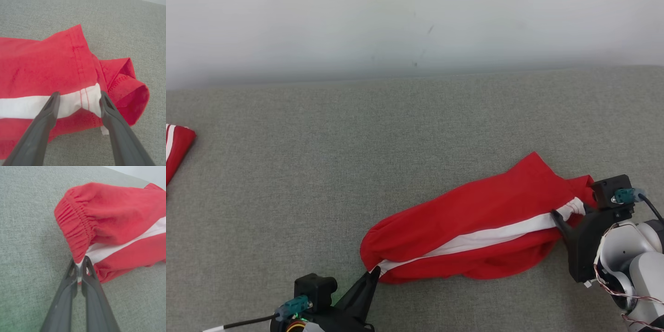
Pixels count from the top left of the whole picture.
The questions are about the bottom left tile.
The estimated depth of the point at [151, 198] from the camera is 0.174 m.
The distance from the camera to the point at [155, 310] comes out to 0.150 m.
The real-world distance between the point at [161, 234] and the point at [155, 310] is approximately 0.102 m.
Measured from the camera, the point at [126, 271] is 0.156 m away.
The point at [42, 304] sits 0.099 m from the camera.
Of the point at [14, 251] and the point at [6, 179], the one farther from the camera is the point at [6, 179].
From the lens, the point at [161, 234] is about 0.179 m away.
